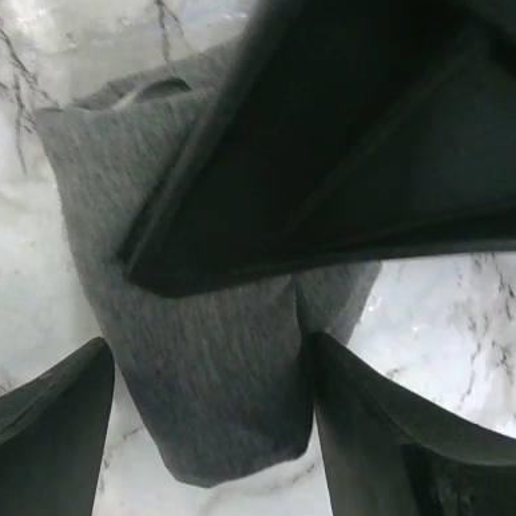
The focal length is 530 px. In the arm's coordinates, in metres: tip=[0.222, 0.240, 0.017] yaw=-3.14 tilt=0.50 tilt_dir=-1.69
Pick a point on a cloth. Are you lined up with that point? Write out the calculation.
Cloth: pixel (209, 364)
Where the gripper would land: (210, 346)
Error right in the image ≈ -0.001 m
Error up in the image ≈ 0.008 m, ignoring height (the point only appears below the landing spot because of the viewpoint)
Image right, in the arm's axes = (cos(yaw), sin(yaw)) = (cos(-3.14), sin(-3.14)) = (-1.000, -0.002)
Image up, in the arm's axes = (-sin(yaw), cos(yaw)) = (0.002, -1.000)
Move = error right * image right + error up * image up = -0.001 * (-1.000, -0.002) + 0.008 * (0.002, -1.000) = (0.001, -0.008) m
New position = tip + move = (0.222, 0.240) + (0.001, -0.008) = (0.223, 0.232) m
Distance to move = sqrt(0.001^2 + (-0.008)^2) = 0.008 m
Lined up (within 0.02 m)? 0.008 < 0.02, so yes
